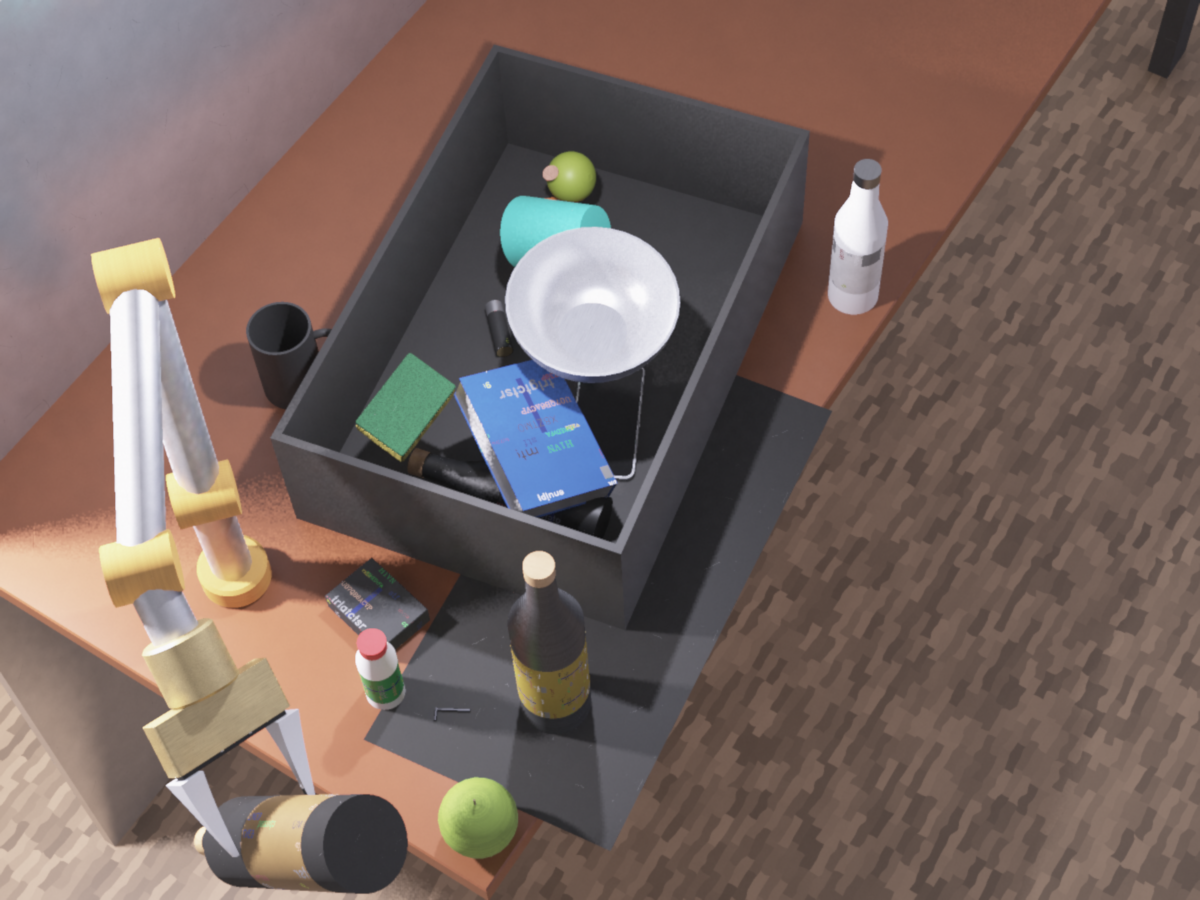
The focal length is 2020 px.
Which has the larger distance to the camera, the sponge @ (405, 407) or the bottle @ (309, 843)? the sponge
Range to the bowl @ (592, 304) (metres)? 2.29 metres
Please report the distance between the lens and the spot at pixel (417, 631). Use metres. 2.20 metres
